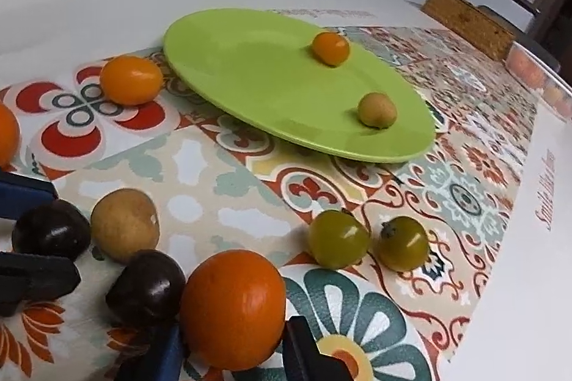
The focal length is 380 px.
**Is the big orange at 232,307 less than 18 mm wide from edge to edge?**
No

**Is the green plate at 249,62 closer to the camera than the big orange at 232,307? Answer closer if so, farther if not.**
Farther

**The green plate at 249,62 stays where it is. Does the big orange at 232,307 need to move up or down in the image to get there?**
Up

